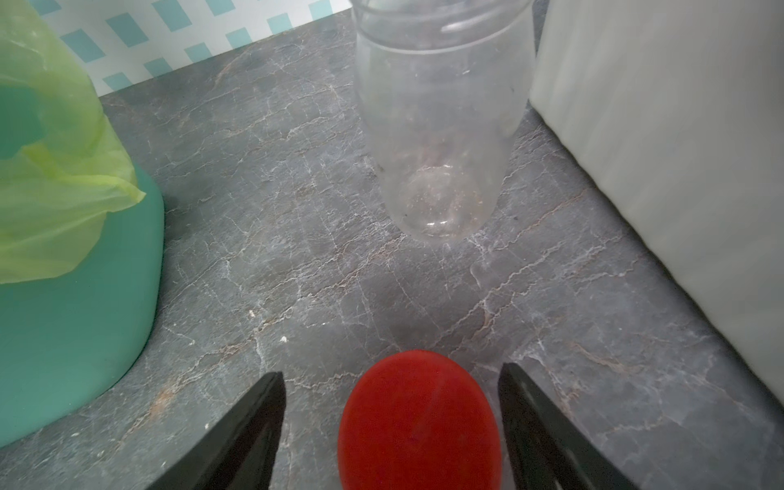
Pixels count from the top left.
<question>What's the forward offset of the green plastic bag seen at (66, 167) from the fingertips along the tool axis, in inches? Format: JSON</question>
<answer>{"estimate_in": 2.7}</answer>
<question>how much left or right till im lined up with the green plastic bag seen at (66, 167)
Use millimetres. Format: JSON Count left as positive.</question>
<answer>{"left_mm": 157}</answer>
